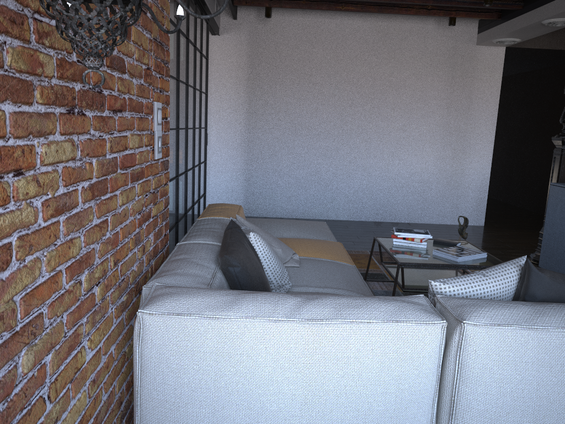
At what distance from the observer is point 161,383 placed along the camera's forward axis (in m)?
1.59

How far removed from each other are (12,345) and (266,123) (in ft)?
18.9

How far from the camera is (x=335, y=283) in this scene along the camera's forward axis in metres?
2.71

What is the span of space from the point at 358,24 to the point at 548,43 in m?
2.54

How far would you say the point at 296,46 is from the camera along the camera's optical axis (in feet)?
21.0

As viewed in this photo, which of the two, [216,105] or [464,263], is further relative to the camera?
[216,105]

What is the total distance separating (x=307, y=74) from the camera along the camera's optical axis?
647 centimetres

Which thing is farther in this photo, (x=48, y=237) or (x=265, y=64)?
(x=265, y=64)

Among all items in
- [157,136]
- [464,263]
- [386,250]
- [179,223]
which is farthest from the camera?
[179,223]

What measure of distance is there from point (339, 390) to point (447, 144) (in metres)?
5.71

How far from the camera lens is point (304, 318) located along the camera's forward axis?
161cm

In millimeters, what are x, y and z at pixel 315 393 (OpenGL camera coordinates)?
(108, -578, -1582)

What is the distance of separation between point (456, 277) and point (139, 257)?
4.24 ft

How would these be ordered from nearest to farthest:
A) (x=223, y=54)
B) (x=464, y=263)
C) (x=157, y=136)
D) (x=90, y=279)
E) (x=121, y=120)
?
(x=90, y=279) → (x=121, y=120) → (x=157, y=136) → (x=464, y=263) → (x=223, y=54)

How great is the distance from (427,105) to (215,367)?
19.0ft

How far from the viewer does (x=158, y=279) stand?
189cm

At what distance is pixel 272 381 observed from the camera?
1577 mm

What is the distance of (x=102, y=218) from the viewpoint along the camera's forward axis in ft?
5.17

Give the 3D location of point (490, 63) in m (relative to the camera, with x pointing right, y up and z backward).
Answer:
(2.76, 2.02, -6.50)

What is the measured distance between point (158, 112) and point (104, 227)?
31.8 inches

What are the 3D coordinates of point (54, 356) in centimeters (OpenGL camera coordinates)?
(-58, -36, -124)

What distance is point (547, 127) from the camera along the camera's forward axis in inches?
318
